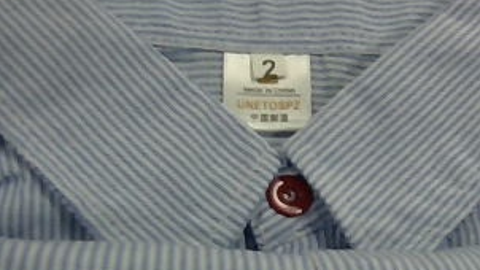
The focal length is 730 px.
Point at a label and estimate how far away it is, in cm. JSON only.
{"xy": [266, 84], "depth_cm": 21.4}
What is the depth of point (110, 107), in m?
0.200
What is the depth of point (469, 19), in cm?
22.1
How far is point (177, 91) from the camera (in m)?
0.204
